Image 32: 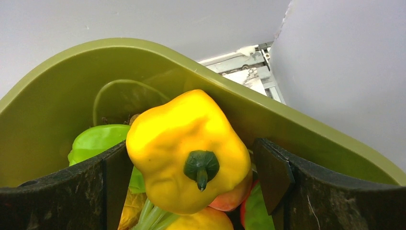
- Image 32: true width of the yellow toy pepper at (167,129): 6 cm
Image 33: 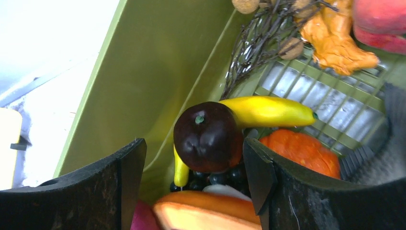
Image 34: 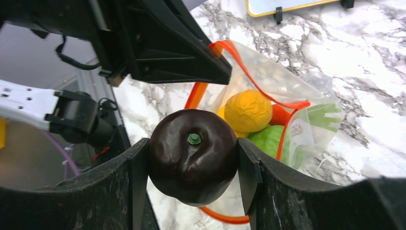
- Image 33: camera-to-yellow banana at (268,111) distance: 19 cm
